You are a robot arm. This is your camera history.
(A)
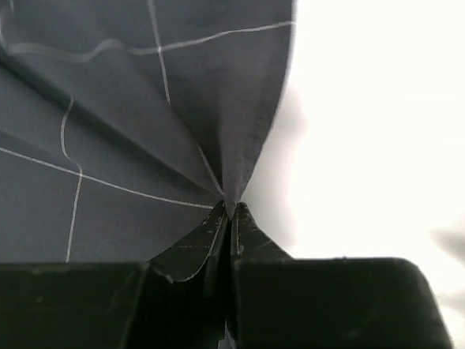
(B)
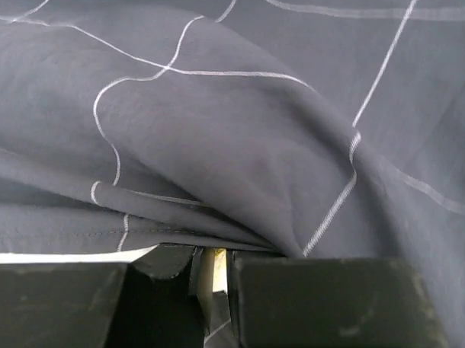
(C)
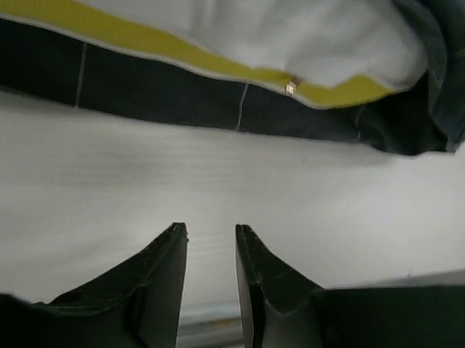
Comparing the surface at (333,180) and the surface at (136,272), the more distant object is the surface at (333,180).
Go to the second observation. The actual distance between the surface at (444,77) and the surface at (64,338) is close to 0.19 meters.
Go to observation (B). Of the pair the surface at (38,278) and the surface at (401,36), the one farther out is the surface at (401,36).
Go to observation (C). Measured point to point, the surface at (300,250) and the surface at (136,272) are 0.18 meters apart.
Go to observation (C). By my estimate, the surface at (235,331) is 0.23 meters from the camera.
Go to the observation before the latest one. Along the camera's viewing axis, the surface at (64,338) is 0.03 meters out.
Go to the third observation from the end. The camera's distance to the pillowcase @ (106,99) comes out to 0.22 meters.
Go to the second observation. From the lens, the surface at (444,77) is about 0.15 meters away.
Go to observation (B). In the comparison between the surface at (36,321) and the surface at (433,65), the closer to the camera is the surface at (36,321).
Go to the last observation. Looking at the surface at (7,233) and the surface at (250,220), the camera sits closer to the surface at (7,233).
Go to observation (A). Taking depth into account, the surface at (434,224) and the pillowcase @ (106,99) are 0.25 meters apart.
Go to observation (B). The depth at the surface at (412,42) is 0.16 meters.
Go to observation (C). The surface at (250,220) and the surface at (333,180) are 0.07 meters apart.
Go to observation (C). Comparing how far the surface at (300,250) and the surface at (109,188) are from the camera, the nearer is the surface at (109,188).
